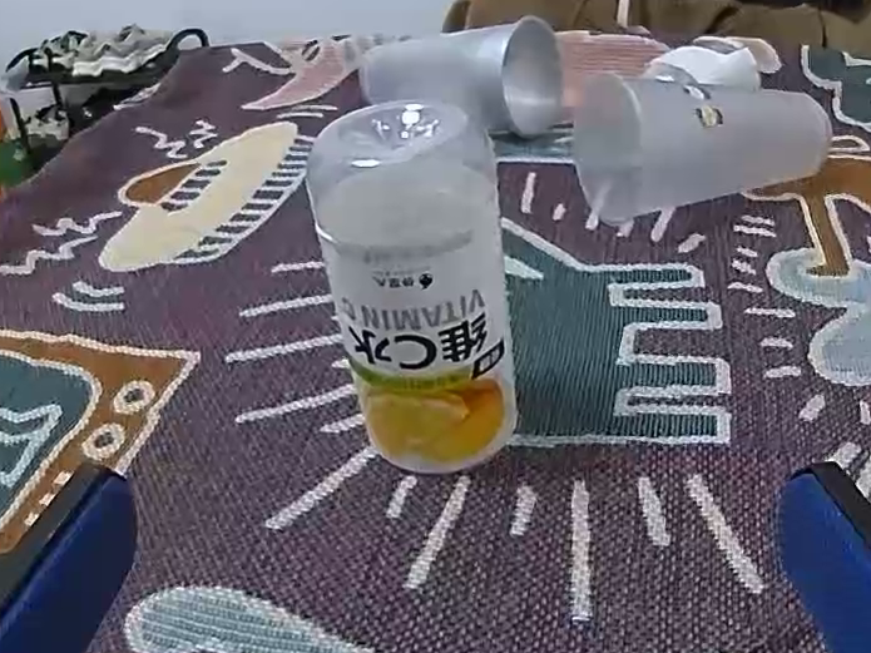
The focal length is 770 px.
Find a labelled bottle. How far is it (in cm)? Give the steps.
Location: (404, 177)
Opposite edges: (333, 295), (504, 279)
Size in the image = √((504 - 333)² + (295 - 279)²) = 172 px
Real size ≈ 5.7 cm
Depth = focal length · real size / size in the image = 770 · 5.7 / 172 = 25.5 cm
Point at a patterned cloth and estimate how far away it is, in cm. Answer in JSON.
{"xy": [564, 641], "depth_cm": 22.2}
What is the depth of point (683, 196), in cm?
42.5
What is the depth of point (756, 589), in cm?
22.8
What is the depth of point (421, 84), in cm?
58.9
